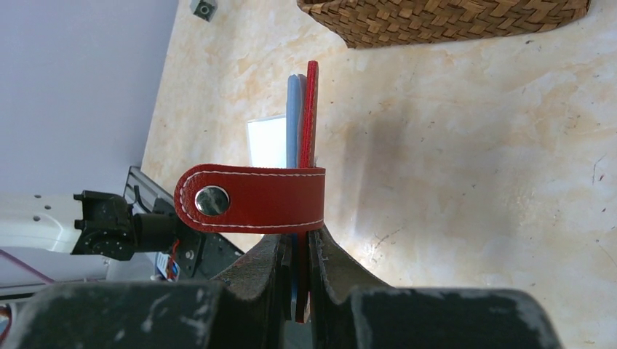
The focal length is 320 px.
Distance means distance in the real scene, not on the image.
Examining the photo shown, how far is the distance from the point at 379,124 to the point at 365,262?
0.125m

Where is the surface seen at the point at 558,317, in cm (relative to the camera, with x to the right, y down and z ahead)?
(14.9, 8.4, 18.6)

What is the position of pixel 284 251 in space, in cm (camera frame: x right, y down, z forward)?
(-0.7, 2.3, 9.8)

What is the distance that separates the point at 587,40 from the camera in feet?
0.631

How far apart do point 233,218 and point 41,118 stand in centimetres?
72.8

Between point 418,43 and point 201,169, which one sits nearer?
point 201,169

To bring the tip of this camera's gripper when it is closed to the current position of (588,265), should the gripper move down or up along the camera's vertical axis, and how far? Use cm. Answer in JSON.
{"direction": "down", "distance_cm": 3.1}

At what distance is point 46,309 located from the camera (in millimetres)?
33

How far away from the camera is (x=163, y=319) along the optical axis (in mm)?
32

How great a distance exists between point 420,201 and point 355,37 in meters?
0.157

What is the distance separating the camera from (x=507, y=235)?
0.208 m

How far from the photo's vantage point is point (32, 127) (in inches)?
23.72

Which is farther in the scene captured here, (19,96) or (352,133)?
(19,96)

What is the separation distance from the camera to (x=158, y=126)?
0.666 meters

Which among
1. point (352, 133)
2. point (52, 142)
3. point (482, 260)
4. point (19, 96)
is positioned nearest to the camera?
point (482, 260)

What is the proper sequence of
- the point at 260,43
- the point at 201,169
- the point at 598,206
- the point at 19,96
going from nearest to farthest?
the point at 201,169
the point at 598,206
the point at 260,43
the point at 19,96

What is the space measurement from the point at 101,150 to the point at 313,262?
2.506ft

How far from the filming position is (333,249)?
0.326 feet

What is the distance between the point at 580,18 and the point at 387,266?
21.6 cm

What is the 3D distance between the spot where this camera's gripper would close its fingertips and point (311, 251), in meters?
0.049

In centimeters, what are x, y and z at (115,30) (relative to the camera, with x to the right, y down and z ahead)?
(-40.4, -30.5, 65.0)

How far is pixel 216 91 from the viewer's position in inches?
19.99

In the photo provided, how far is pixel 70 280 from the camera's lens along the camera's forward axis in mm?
716

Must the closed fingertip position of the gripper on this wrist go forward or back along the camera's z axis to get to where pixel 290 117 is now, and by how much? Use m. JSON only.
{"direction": "back", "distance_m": 0.025}

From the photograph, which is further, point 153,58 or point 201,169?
point 153,58

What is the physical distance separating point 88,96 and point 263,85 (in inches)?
18.17

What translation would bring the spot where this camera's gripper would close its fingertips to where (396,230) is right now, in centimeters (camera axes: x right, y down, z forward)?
(7.8, 2.5, 11.5)
